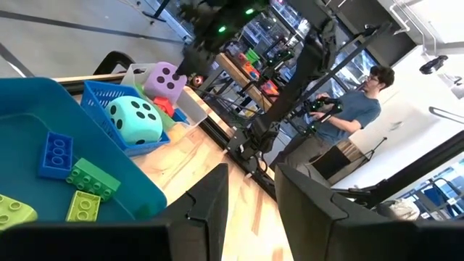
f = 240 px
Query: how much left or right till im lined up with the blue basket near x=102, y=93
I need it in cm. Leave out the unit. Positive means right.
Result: -25.9
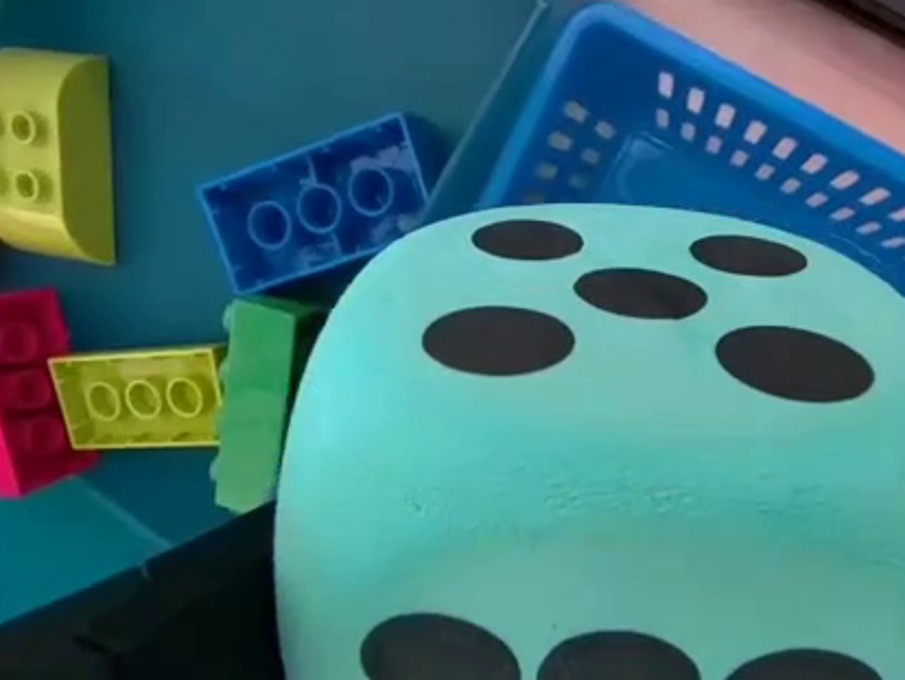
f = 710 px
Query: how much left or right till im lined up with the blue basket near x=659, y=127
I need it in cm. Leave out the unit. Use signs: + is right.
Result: 1.8
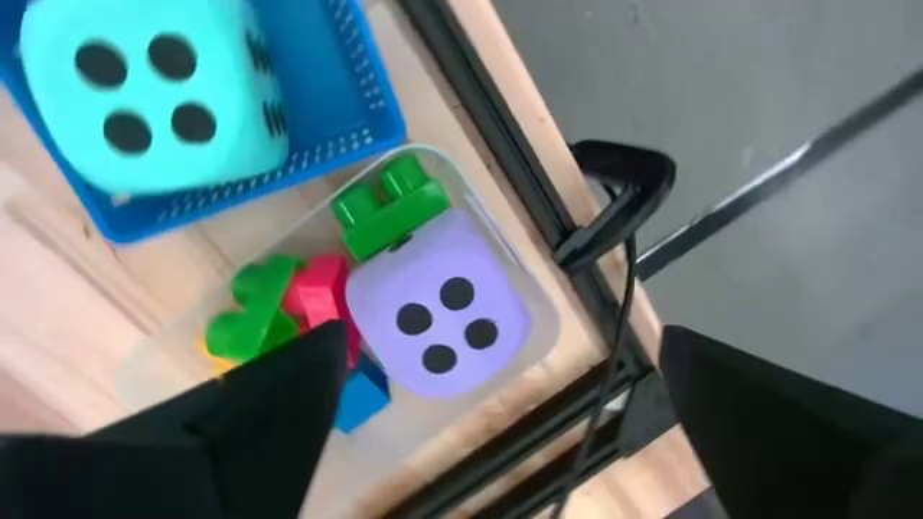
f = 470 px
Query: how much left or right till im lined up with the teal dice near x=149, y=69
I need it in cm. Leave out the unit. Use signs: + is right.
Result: -13.3
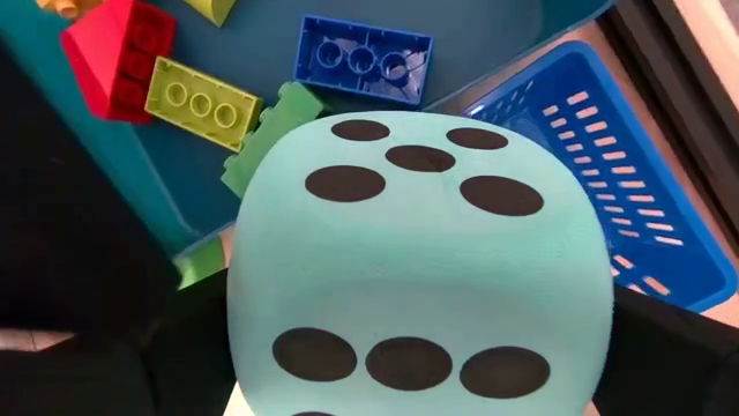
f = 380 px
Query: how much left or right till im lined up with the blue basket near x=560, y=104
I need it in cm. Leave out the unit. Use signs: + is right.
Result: 7.5
